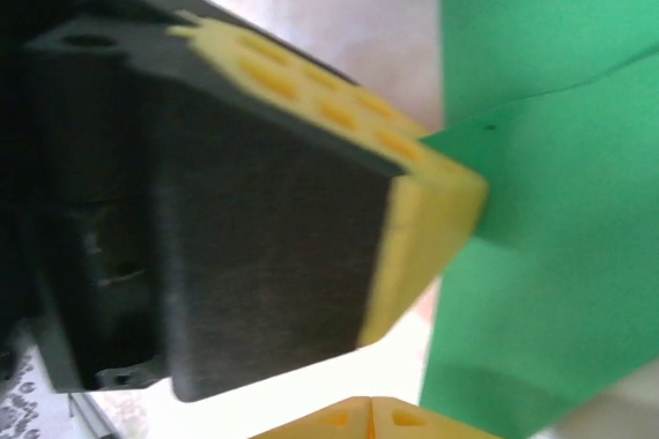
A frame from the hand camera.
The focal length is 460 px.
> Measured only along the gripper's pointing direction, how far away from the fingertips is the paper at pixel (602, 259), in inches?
Estimated 0.3 in.
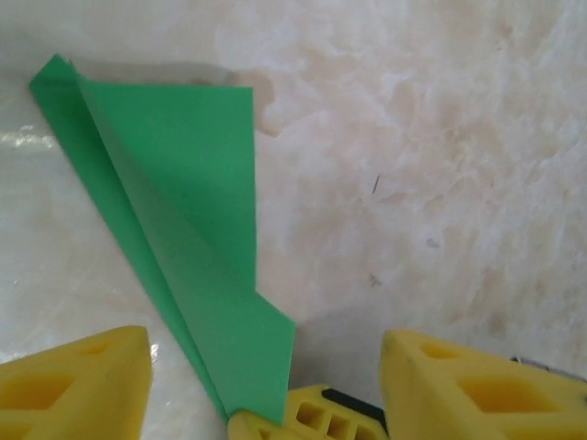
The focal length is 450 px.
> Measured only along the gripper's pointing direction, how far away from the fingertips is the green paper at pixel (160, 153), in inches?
Estimated 3.4 in.
